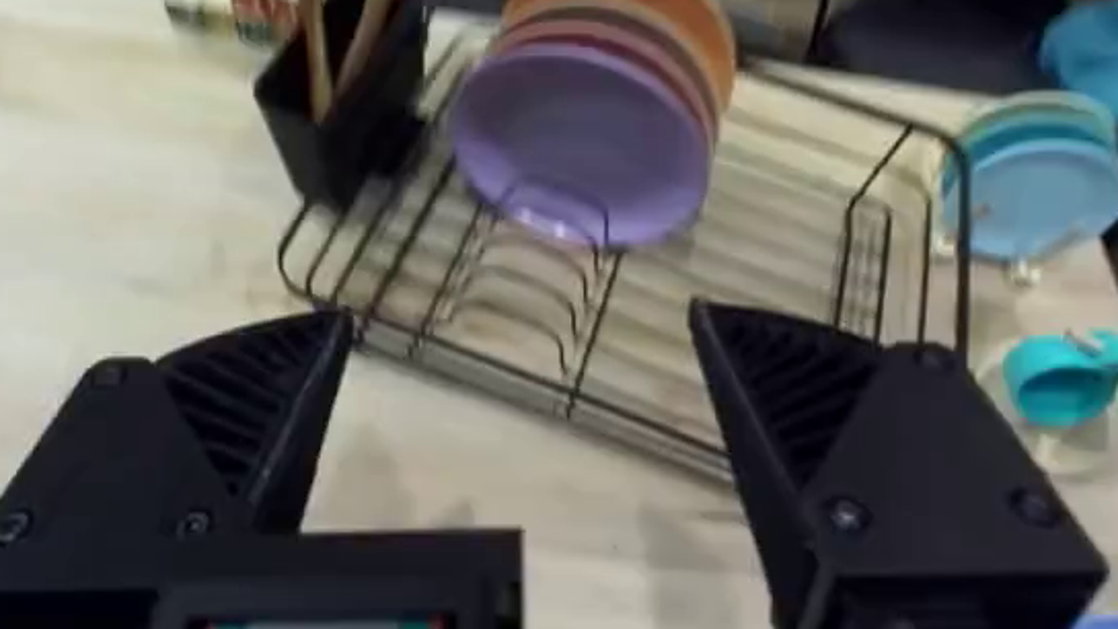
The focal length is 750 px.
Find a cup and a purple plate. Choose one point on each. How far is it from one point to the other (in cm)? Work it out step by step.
Cup: at (1061, 366), depth ≈ 50.0 cm
Purple plate: at (580, 140), depth ≈ 51.2 cm
Offset across the image ≈ 35.4 cm
Depth offset = 51.2 − 50.0 = 1.2 cm
Straight-line distance = √(offset across the image² + depth offset²) = √(35.4² + 1.2²) = 35.4 cm
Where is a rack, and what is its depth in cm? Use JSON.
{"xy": [535, 319], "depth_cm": 54.2}
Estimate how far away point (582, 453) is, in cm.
49.4
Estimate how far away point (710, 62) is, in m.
0.495
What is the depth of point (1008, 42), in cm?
111.1
